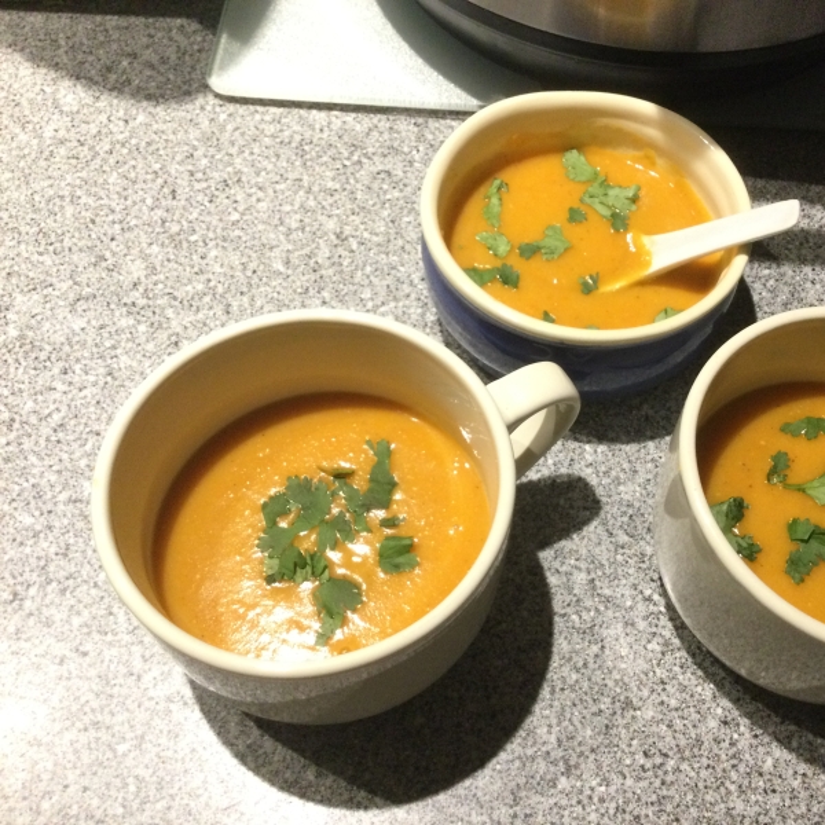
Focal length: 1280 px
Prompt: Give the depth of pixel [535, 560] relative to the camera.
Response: 41.3cm

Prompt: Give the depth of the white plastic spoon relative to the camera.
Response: 43.0cm

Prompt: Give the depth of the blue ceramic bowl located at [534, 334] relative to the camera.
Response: 40.5cm

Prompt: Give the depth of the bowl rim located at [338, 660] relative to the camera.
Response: 31.5cm

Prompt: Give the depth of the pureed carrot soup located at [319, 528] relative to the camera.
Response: 37.8cm

